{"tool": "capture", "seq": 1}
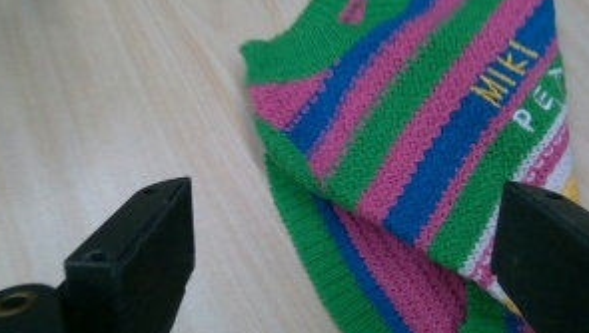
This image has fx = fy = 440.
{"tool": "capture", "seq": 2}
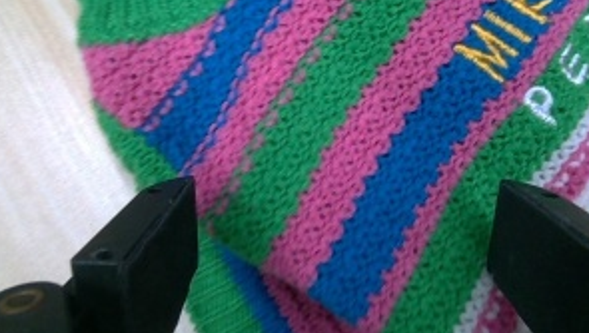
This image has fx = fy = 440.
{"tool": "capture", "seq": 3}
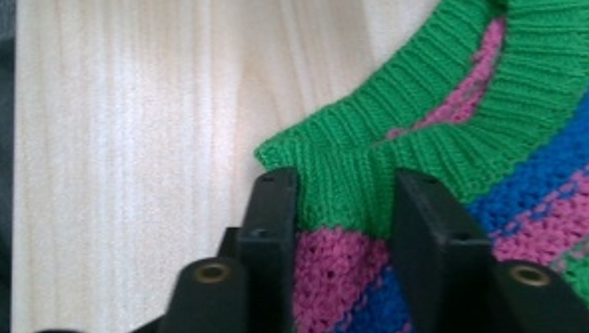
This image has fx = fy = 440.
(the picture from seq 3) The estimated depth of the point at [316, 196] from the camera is 9 cm.
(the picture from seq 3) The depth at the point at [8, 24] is 83 cm.
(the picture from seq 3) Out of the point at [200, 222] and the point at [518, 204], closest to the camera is the point at [518, 204].
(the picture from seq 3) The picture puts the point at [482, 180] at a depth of 8 cm.
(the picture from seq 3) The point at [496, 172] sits 8 cm from the camera.
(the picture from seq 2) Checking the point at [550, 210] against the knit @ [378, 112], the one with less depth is the point at [550, 210].
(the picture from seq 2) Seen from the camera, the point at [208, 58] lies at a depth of 10 cm.
